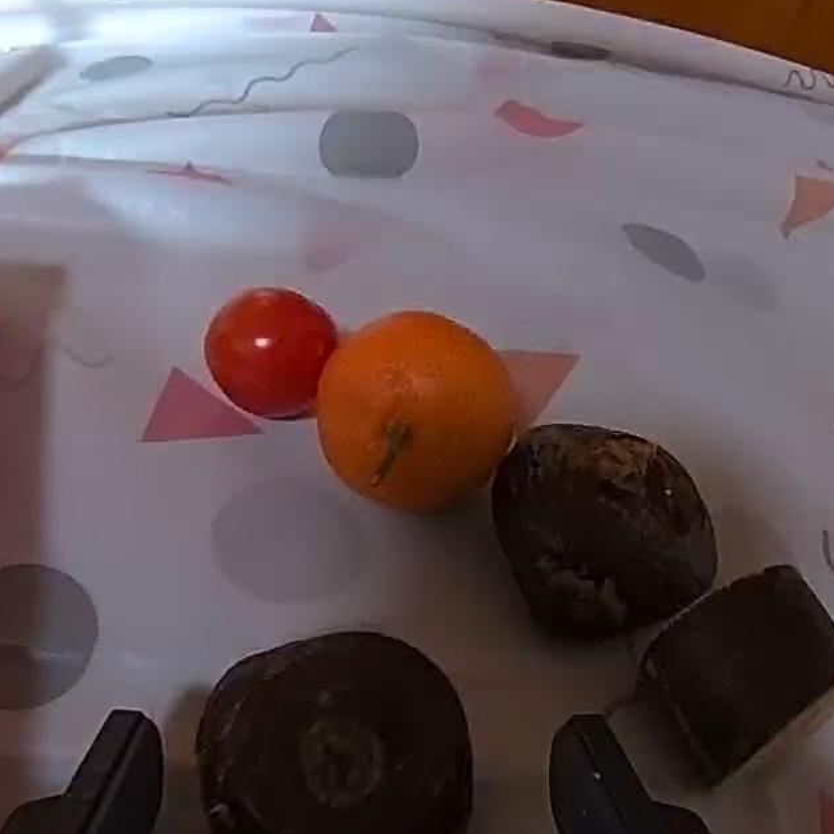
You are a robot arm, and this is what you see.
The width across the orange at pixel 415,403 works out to 0.038 metres.
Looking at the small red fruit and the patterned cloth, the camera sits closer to the small red fruit.
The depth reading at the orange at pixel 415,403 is 0.149 metres.
